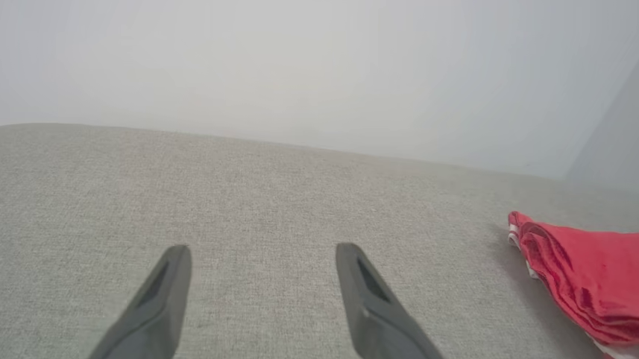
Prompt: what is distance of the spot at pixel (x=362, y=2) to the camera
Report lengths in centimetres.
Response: 58.4 cm.

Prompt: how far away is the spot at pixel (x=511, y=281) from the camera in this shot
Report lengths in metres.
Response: 0.307 m.

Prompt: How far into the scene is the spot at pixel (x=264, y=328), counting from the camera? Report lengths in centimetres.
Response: 21.8 cm.

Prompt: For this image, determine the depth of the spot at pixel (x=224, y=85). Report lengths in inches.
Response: 24.0 in.

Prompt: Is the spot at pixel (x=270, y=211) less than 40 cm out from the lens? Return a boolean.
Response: True

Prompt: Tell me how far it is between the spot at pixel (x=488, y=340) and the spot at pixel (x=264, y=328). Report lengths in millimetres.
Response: 148 mm.

